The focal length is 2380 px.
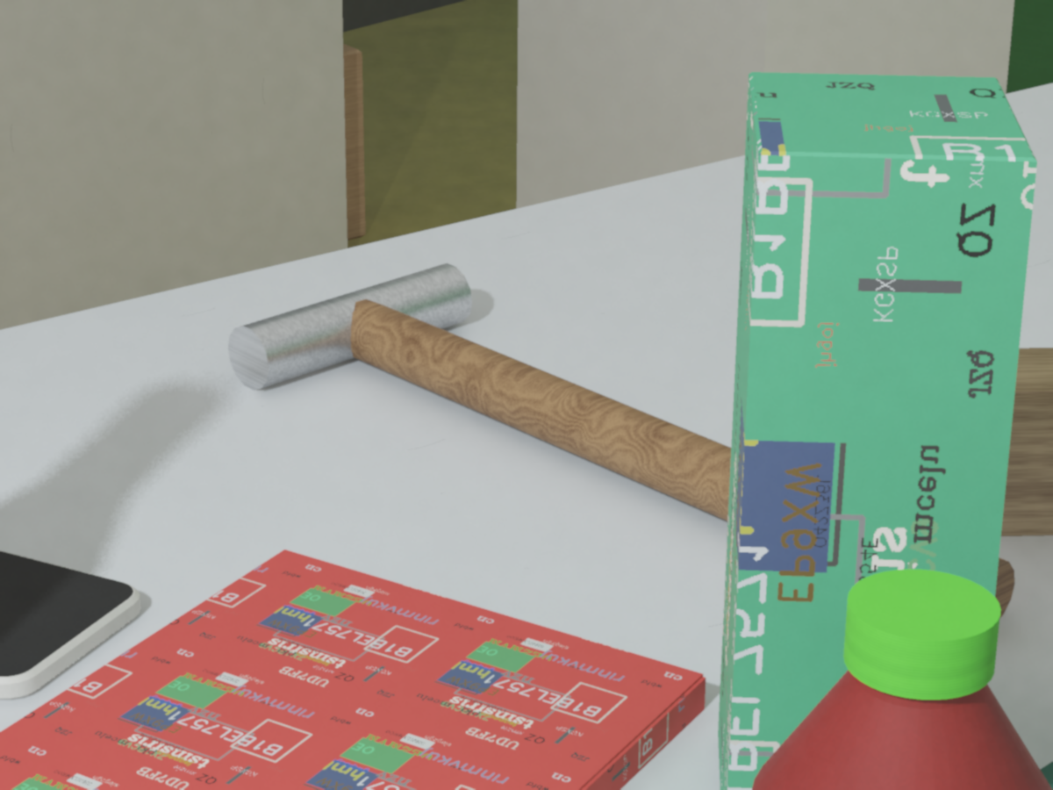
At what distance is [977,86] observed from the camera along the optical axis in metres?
0.626

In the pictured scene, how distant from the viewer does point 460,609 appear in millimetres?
769

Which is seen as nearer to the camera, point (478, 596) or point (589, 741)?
point (589, 741)

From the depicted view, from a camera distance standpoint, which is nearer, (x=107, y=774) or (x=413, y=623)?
(x=107, y=774)

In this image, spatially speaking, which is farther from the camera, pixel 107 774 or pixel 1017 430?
pixel 1017 430

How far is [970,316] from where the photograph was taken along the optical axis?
1.918ft

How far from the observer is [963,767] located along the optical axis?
0.465 meters

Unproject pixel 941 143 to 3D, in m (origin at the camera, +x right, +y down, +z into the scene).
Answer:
(0.101, -0.061, 0.579)

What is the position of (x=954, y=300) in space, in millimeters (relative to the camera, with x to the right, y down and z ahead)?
(105, -23, 583)

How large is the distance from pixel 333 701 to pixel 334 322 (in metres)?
0.288

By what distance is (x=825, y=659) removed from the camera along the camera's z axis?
62.4cm

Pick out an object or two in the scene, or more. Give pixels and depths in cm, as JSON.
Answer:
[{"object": "box", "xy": [863, 369], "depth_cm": 59.2}]

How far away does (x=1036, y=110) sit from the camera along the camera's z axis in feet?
4.416

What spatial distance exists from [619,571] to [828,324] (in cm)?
25.0

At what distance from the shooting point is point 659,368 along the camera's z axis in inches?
38.98

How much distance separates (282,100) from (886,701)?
2327 mm

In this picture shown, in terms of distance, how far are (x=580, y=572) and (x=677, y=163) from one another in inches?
44.63

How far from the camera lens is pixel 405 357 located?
3.138 feet
